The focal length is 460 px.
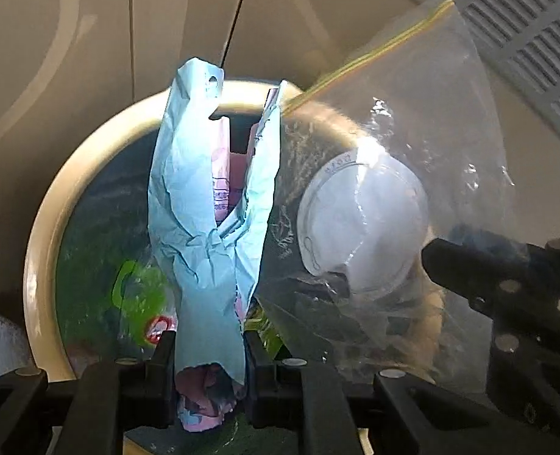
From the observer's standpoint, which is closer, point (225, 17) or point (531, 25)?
point (531, 25)

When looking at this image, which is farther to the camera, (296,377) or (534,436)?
(296,377)

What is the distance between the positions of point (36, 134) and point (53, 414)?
0.729 ft

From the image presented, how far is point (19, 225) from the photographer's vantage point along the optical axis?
306 millimetres

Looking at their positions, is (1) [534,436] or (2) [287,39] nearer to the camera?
(1) [534,436]

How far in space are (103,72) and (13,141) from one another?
87 mm

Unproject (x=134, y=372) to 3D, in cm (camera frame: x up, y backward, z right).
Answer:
(-3.4, -9.7, -3.3)

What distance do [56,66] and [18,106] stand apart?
0.106ft

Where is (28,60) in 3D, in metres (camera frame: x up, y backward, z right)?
(0.087, -0.195, -0.126)

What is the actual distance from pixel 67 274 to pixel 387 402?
0.254 m

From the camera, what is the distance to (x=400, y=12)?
0.793 ft

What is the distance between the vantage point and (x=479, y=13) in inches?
8.25

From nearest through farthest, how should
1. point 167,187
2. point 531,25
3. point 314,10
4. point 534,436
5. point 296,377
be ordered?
1. point 534,436
2. point 296,377
3. point 167,187
4. point 531,25
5. point 314,10

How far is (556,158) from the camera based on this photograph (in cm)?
25.7

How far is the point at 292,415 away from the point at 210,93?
0.370ft

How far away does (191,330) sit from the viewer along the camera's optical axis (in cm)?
12.7

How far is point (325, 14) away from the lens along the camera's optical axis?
27.6cm

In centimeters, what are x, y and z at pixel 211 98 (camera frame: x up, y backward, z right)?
(4.7, -15.7, -2.4)

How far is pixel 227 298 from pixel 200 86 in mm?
75

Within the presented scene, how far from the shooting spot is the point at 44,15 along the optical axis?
183 millimetres

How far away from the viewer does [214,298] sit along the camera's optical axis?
138mm

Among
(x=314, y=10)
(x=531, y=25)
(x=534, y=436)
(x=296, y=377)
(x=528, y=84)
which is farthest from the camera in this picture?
(x=314, y=10)

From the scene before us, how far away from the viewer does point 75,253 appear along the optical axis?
29.0 cm
